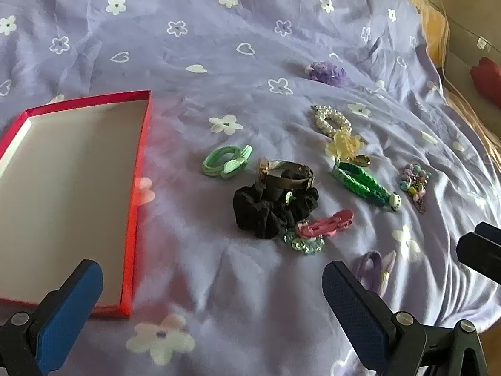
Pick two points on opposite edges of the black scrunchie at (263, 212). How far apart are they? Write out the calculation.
True size ~ 6.9 cm
Edges: (233, 207), (309, 215)
Size in pixels = sqrt((309 - 233)**2 + (215 - 207)**2) = 76 px
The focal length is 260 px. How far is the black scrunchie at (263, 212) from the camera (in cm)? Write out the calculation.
Distance from the camera = focal length * true size / size in pixels = 260 * 6.9 / 76 = 23.6 cm
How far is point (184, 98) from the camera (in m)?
0.362
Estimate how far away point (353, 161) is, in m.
0.301
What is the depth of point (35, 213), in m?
0.229
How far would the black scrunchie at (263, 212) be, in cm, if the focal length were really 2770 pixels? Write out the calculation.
Distance from the camera = focal length * true size / size in pixels = 2770 * 6.9 / 76 = 251.5 cm
